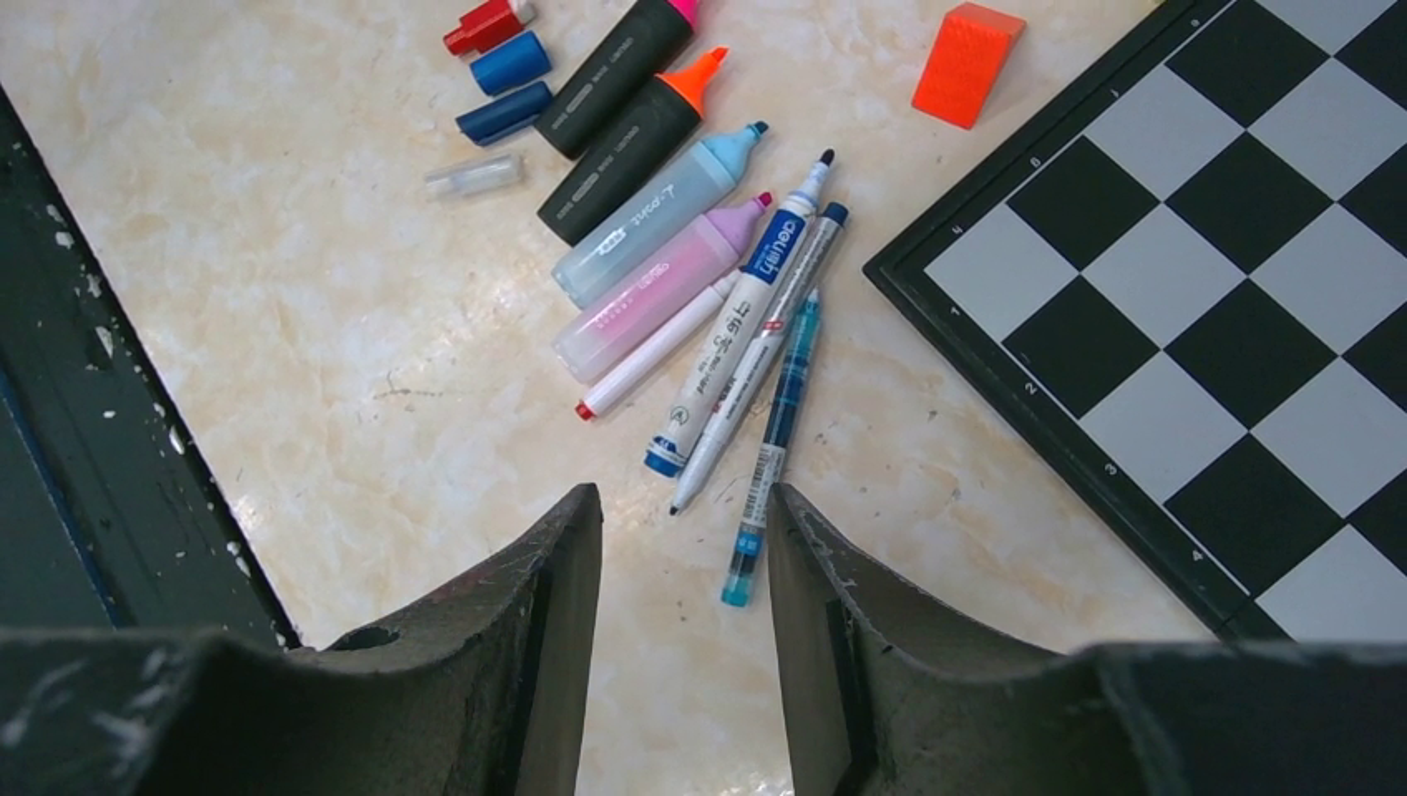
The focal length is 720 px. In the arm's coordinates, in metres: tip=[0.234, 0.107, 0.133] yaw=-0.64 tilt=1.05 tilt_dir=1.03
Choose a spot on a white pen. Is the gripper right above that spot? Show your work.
White pen: at (764, 347)
Going straight down, the gripper lands at: (746, 514)
Offset right in the image ≈ 0.008 m
Offset up in the image ≈ 0.061 m
Image right, in the arm's axes = (cos(yaw), sin(yaw)) = (cos(-0.64), sin(-0.64)) = (0.802, -0.597)
Image up, in the arm's axes = (-sin(yaw), cos(yaw)) = (0.597, 0.802)
Move = offset right × image right + offset up × image up = 0.008 × (0.802, -0.597) + 0.061 × (0.597, 0.802) = (0.043, 0.044) m
Target = tip + move = (0.234, 0.107) + (0.043, 0.044) = (0.277, 0.151) m
Distance to move = √(0.043² + 0.044²) = 0.062 m
Lined up (within 0.02 m)? 0.062 ≥ 0.02, so no
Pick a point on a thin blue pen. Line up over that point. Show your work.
Thin blue pen: at (788, 393)
Going straight down, the gripper lands at: (746, 514)
Offset right in the image ≈ 0.016 m
Offset up in the image ≈ 0.043 m
Image right, in the arm's axes = (cos(yaw), sin(yaw)) = (cos(-0.64), sin(-0.64)) = (0.802, -0.597)
Image up, in the arm's axes = (-sin(yaw), cos(yaw)) = (0.597, 0.802)
Move = offset right × image right + offset up × image up = 0.016 × (0.802, -0.597) + 0.043 × (0.597, 0.802) = (0.039, 0.025) m
Target = tip + move = (0.234, 0.107) + (0.039, 0.025) = (0.273, 0.132) m
Distance to move = √(0.039² + 0.025²) = 0.046 m
Lined up already (within 0.02 m)? 0.046 ≥ 0.02, so no
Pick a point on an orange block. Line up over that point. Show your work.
Orange block: at (969, 50)
Going straight down, the gripper lands at: (746, 514)
Offset right in the image ≈ 0.084 m
Offset up in the image ≈ 0.166 m
Image right, in the arm's axes = (cos(yaw), sin(yaw)) = (cos(-0.64), sin(-0.64)) = (0.802, -0.597)
Image up, in the arm's axes = (-sin(yaw), cos(yaw)) = (0.597, 0.802)
Move = offset right × image right + offset up × image up = 0.084 × (0.802, -0.597) + 0.166 × (0.597, 0.802) = (0.166, 0.083) m
Target = tip + move = (0.234, 0.107) + (0.166, 0.083) = (0.400, 0.190) m
Distance to move = √(0.166² + 0.083²) = 0.186 m
Lined up already (within 0.02 m)? 0.186 ≥ 0.02, so no
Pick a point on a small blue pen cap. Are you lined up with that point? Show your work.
Small blue pen cap: at (515, 62)
Going straight down, the gripper lands at: (746, 514)
Offset right in the image ≈ -0.096 m
Offset up in the image ≈ 0.188 m
Image right, in the arm's axes = (cos(yaw), sin(yaw)) = (cos(-0.64), sin(-0.64)) = (0.802, -0.597)
Image up, in the arm's axes = (-sin(yaw), cos(yaw)) = (0.597, 0.802)
Move = offset right × image right + offset up × image up = -0.096 × (0.802, -0.597) + 0.188 × (0.597, 0.802) = (0.035, 0.208) m
Target = tip + move = (0.234, 0.107) + (0.035, 0.208) = (0.269, 0.315) m
Distance to move = √(0.035² + 0.208²) = 0.211 m
Lined up (within 0.02 m)? 0.211 ≥ 0.02, so no
